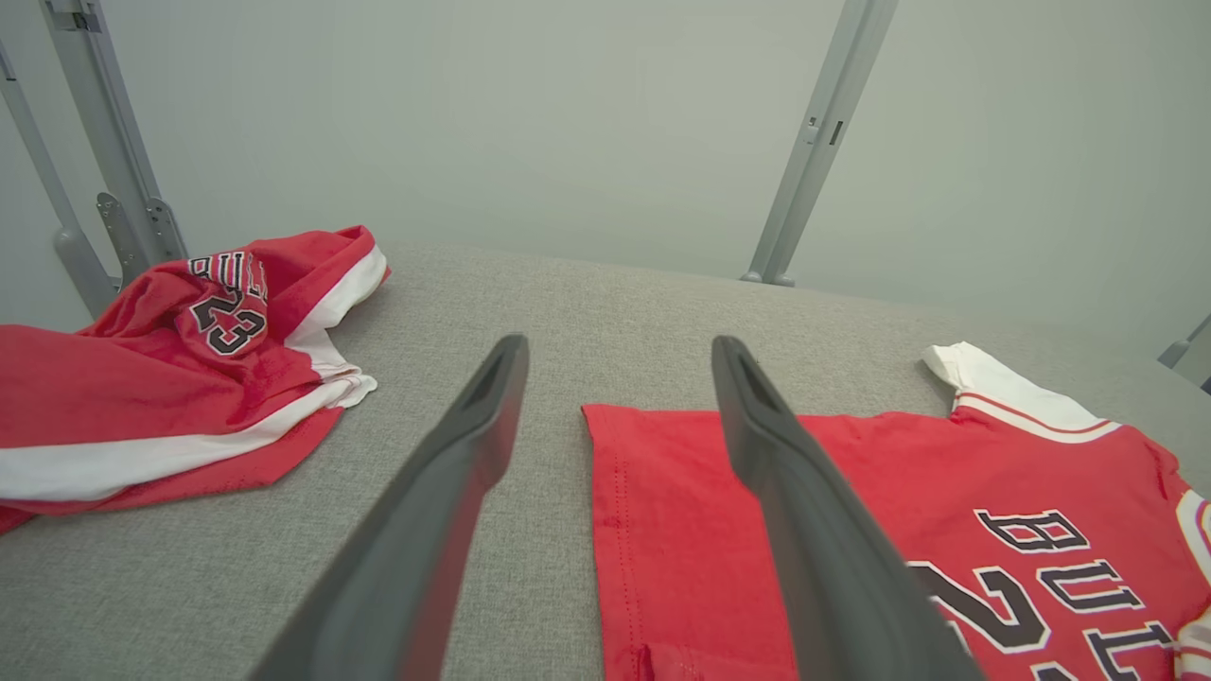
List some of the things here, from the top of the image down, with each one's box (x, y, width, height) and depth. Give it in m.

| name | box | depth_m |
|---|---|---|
| red basketball jersey | [0, 226, 389, 307] | 0.239 |
| red basketball jersey | [584, 343, 627, 338] | 0.257 |

